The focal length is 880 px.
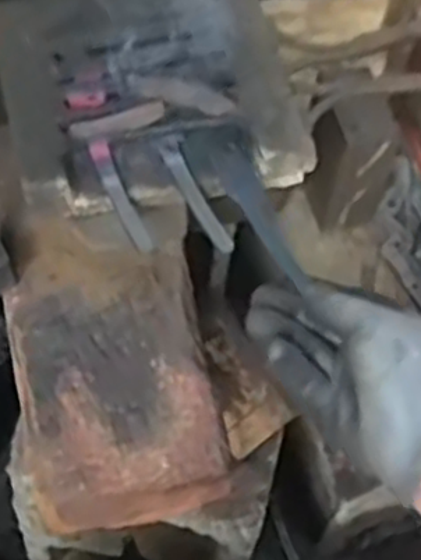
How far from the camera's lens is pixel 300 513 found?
37.65 inches

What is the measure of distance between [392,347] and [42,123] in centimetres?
25.4

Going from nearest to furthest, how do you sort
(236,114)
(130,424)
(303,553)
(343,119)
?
(130,424) < (236,114) < (343,119) < (303,553)

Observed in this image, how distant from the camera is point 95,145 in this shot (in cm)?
55.5

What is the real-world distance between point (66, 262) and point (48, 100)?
0.329ft

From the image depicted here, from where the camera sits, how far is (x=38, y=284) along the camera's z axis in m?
0.564

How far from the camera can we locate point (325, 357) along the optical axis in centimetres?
48.8

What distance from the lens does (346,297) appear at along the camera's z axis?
471 millimetres

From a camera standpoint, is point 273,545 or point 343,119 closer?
point 343,119

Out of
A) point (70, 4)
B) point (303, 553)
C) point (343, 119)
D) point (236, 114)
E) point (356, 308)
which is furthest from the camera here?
point (70, 4)

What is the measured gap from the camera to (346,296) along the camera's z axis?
1.544 feet

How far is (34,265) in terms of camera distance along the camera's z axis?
571 mm

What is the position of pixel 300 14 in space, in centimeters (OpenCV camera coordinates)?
(13.4, -39.5, 137.7)

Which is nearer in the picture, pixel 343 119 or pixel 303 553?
pixel 343 119

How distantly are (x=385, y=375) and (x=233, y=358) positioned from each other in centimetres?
17.9

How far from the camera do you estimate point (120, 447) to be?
50.4 cm

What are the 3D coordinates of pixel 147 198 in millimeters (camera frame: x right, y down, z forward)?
(-39, -50, 548)

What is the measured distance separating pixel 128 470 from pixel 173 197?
0.560 feet

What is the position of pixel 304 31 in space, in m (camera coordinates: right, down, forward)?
(0.140, -0.371, 1.378)

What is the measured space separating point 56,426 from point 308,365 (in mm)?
151

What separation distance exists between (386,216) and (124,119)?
299 mm

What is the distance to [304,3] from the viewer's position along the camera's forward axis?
54.26 inches

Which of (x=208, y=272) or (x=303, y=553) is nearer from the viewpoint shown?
(x=208, y=272)
